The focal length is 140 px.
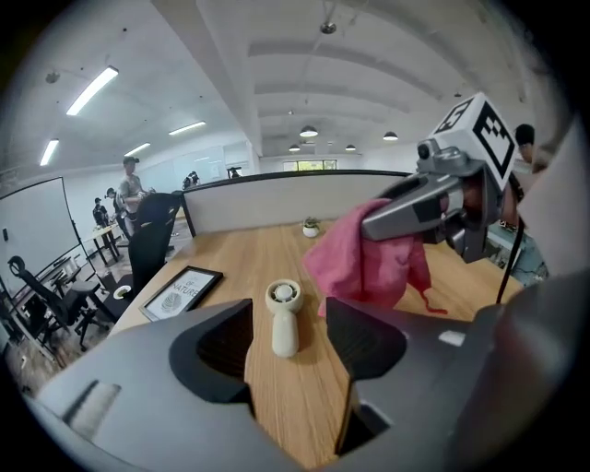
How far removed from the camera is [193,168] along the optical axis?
410.1cm

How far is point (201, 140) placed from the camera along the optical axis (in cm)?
383.2

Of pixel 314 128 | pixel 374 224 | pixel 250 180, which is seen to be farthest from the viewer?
pixel 314 128

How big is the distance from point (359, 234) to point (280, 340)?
18.9 centimetres

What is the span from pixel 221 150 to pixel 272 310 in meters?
5.495

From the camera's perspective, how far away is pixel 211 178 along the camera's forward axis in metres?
4.394

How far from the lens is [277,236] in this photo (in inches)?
23.26

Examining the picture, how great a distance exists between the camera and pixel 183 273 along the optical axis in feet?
1.200

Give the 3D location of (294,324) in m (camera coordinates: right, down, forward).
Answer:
(0.006, 0.153, 0.207)

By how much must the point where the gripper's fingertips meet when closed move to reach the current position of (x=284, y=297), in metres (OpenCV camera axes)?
(-0.020, 0.067, 0.136)

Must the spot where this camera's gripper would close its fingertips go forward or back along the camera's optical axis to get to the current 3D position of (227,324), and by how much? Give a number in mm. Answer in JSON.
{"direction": "back", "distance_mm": 55}

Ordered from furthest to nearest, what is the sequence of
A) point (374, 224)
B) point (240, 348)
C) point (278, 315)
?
point (278, 315)
point (374, 224)
point (240, 348)

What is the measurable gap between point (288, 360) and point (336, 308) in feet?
0.579

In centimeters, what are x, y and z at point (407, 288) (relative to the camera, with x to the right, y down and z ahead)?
(28.5, 13.3, 26.5)

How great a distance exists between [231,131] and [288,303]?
5600mm

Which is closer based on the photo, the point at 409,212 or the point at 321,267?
the point at 409,212

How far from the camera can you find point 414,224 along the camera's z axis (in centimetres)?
9.3

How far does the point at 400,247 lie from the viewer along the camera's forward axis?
110mm

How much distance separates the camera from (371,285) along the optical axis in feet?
0.439

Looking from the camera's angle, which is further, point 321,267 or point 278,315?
point 278,315

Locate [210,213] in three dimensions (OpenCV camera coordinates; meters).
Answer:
(-0.422, -0.106, 0.669)

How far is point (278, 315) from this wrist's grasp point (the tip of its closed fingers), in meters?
0.144

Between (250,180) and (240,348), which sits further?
(250,180)

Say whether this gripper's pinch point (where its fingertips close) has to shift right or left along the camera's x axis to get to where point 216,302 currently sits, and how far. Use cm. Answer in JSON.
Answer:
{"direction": "left", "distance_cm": 18.1}

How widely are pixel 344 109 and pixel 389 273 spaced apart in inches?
237.41

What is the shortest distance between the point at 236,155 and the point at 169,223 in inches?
187.15

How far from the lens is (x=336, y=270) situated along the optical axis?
0.463 feet
